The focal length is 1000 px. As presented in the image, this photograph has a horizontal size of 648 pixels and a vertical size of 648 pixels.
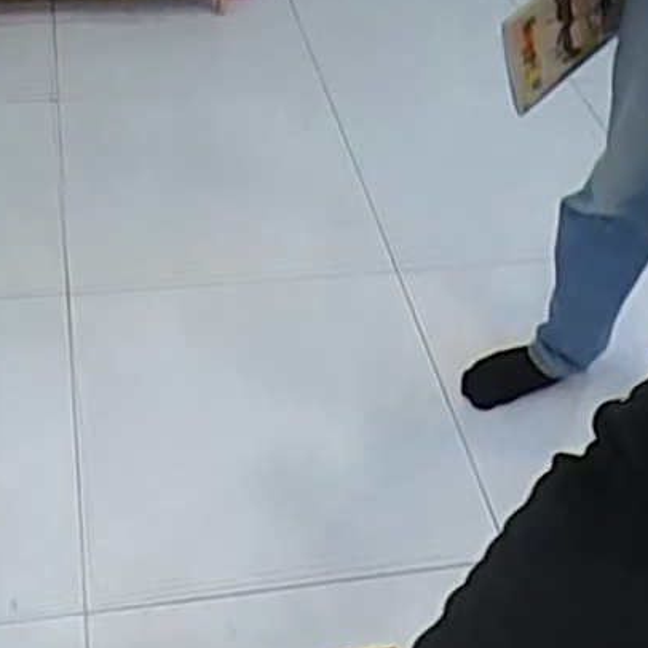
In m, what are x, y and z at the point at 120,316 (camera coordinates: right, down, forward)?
(-0.351, -0.012, 1.713)

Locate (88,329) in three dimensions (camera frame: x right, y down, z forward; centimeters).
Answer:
(-40.3, 1.0, 169.5)

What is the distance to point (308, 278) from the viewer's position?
188.5cm

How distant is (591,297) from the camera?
5.210ft

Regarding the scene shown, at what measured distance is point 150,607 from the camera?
4.393 ft

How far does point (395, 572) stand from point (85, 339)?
0.64 meters

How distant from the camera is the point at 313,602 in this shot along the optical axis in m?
1.43

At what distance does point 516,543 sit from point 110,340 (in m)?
1.40

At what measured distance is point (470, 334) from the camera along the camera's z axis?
1.86 meters

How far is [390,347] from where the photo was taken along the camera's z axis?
186.6cm

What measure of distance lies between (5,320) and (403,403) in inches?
28.00

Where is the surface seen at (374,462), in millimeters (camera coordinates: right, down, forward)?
(83, 228, 1683)

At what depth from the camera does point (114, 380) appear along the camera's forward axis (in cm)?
170.0

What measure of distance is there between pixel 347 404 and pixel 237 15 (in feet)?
4.44

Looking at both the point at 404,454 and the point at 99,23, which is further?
the point at 99,23

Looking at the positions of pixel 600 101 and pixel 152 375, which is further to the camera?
pixel 600 101

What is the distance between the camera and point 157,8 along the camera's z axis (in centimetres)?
248.2

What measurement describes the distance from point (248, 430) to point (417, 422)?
29.8cm

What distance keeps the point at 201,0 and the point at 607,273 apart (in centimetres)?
150.7

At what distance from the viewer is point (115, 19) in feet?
7.65

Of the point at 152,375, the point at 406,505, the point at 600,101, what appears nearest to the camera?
the point at 406,505

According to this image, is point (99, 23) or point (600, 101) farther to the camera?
point (600, 101)

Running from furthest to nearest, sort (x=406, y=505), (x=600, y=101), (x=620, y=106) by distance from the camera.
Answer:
(x=600, y=101), (x=406, y=505), (x=620, y=106)
